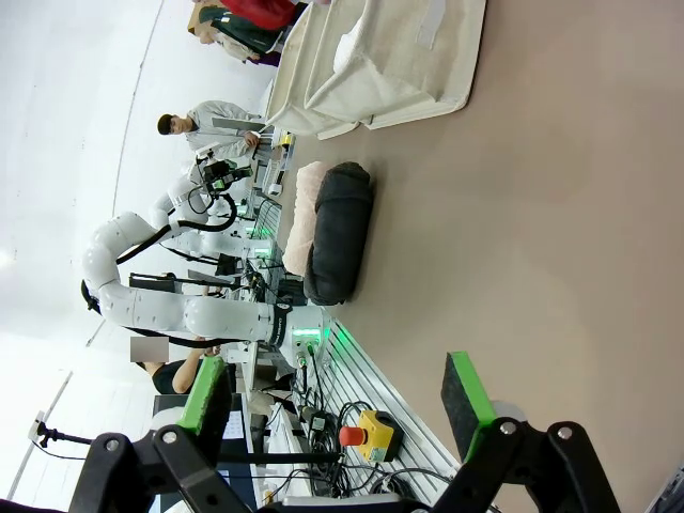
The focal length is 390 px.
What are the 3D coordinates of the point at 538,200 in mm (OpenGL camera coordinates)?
(152, 50, -273)

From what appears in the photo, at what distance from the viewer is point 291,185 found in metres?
1.171

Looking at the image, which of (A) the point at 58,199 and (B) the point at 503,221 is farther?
(A) the point at 58,199

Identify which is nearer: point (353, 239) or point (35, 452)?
point (353, 239)

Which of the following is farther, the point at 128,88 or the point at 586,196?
the point at 128,88

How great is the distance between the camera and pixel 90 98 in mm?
3866

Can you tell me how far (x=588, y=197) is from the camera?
0.226m

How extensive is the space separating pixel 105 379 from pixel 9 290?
1916 mm

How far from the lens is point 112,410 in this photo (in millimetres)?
3360

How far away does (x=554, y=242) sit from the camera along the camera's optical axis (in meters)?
0.254

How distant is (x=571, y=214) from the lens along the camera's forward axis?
0.789 feet

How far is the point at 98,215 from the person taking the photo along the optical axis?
415.6cm

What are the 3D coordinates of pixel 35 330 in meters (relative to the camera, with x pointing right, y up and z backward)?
(-4.099, -0.885, -3.952)

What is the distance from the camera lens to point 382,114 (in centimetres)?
53.0

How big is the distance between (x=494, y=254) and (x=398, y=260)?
0.171m

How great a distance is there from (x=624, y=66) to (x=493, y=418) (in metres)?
0.253

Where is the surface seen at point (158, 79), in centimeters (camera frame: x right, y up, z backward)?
(-237.6, 238.4, -420.7)

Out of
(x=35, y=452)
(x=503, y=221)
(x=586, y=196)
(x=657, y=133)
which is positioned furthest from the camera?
(x=35, y=452)

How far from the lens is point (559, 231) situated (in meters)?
0.250

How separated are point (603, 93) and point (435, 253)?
0.769 ft

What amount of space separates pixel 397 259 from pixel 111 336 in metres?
5.472

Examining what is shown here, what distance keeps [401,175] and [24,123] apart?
5458 millimetres

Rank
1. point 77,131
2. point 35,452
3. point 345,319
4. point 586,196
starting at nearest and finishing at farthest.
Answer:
point 586,196
point 345,319
point 35,452
point 77,131
